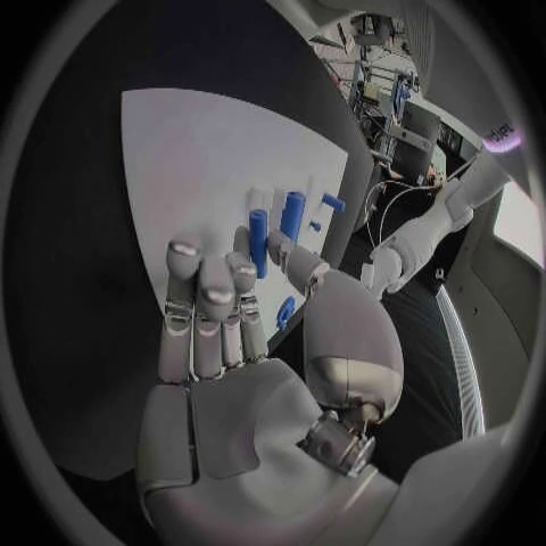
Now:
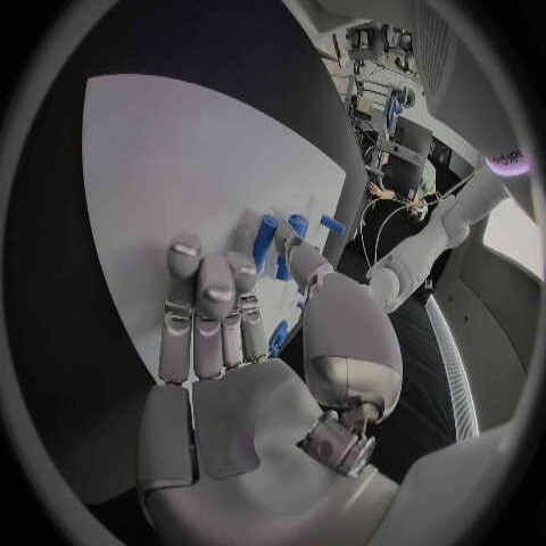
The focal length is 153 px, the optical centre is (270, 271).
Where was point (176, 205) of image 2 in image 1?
[202, 181]
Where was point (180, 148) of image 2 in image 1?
[205, 138]
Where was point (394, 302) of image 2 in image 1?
[397, 281]
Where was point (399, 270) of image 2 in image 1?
[403, 251]
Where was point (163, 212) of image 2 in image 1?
[192, 186]
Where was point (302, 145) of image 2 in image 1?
[303, 132]
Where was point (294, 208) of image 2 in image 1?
[298, 187]
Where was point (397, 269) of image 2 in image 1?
[401, 249]
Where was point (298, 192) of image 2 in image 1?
[301, 173]
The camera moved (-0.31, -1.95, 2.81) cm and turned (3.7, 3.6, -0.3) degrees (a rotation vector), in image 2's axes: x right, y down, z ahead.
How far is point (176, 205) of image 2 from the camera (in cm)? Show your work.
Same point in image 1: (202, 181)
Lens distortion: too large to triangulate
Depth ≈ 8.5 cm
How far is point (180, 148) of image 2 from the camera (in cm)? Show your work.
Same point in image 1: (205, 138)
Lens distortion: too large to triangulate
Depth ≈ 7.1 cm
